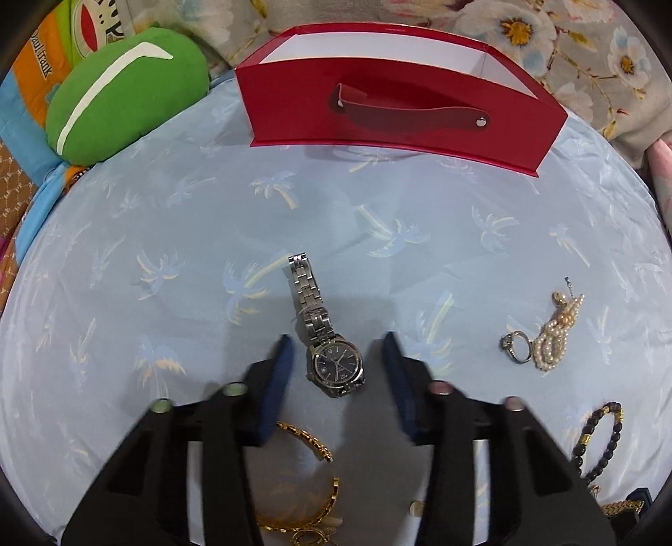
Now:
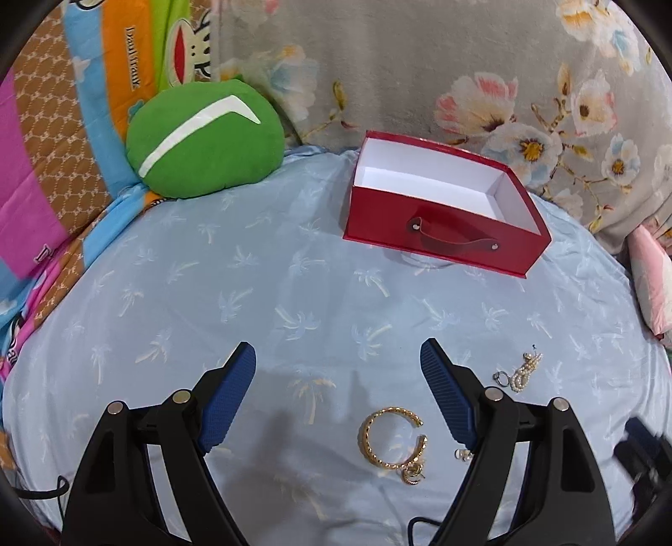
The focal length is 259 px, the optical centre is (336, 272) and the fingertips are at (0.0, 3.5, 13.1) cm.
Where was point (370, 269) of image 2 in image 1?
[277, 175]
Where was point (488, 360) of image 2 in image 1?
[491, 312]
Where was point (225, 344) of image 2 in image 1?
[86, 318]
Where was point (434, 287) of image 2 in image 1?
[383, 186]
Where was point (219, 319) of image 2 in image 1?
[89, 284]
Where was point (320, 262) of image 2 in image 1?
[208, 181]
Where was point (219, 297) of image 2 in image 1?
[94, 257]
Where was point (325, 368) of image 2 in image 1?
[175, 341]
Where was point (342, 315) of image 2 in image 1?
[218, 249]
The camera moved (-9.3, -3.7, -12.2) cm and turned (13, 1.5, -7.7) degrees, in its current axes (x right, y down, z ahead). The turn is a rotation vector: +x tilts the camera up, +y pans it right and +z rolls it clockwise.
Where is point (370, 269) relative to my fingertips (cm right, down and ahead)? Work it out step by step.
Match in image 1: (277, 175)
Lens distortion: small
Without the rotation = (277, 175) rotated by (-13, -1.5, 7.7) degrees = (283, 230)
Shift in x = 283 - 370 = -87 px
Pixels from centre = 283 - 336 = -53 px
Depth = (focal length * move right - pixels from centre * move ahead) / shift = (259 * (-9.3) - (-53) * (-12.2)) / (-87) = (-2408.7 - 646.6) / (-87) = -3055.3 / (-87) = 35.1 cm
Right of the camera = (x - centre x) * depth / focal length = (370 - 336) * 35.1 / 259 = 4.6 cm
Down from the camera = (y - centre y) * depth / focal length = (269 - 272) * 35.1 / 259 = -0.4 cm
Offset = (right, down, depth) - fingertips = (4.6, -0.4, 35.1) - (0.0, 3.5, 13.1) = (4.6, -3.9, 22.0) cm
Between the fingers? no
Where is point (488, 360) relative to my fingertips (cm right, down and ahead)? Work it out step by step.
Match in image 1: (491, 312)
Lens distortion: too large to triangulate
Depth: about 24.9 cm
Right of the camera: about 17.7 cm
Down from the camera: about 10.2 cm
Offset = (right, down, depth) - fingertips = (17.7, 10.2, 24.9) - (0.0, 3.5, 13.1) = (17.7, 6.7, 11.8) cm
Between the fingers? no
